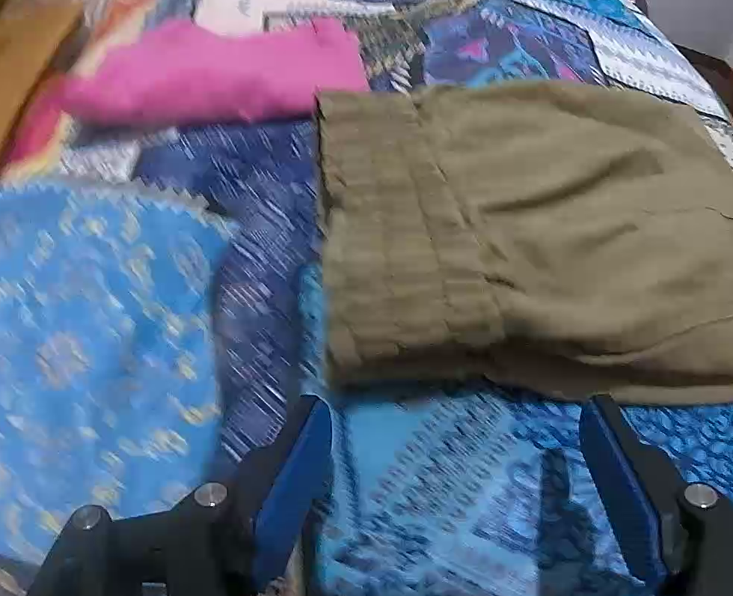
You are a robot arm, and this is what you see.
> I want to know how far the point at (452, 388) is from the camera.
a. 25.9 cm
b. 42.8 cm
c. 70.6 cm
d. 15.7 cm
d. 15.7 cm
> Relative to the point at (199, 492), how far back does the point at (366, 48) sit?
a. 50.5 cm
b. 33.1 cm
b. 33.1 cm
> What depth would a depth sensor at the camera report for the point at (348, 436)?
a. 59.6 cm
b. 30.2 cm
c. 15.3 cm
d. 7.8 cm
c. 15.3 cm
> What's the z-distance of the point at (610, 329) from the camera?
a. 3.4 cm
b. 5.4 cm
c. 13.8 cm
d. 8.7 cm
c. 13.8 cm
> How do the point at (364, 445) and the point at (417, 43) compare, which is closer to the camera?
a. the point at (417, 43)
b. the point at (364, 445)
b. the point at (364, 445)
> How far is the point at (364, 445) located from the point at (610, 329)?
a. 9.2 cm
b. 20.1 cm
a. 9.2 cm
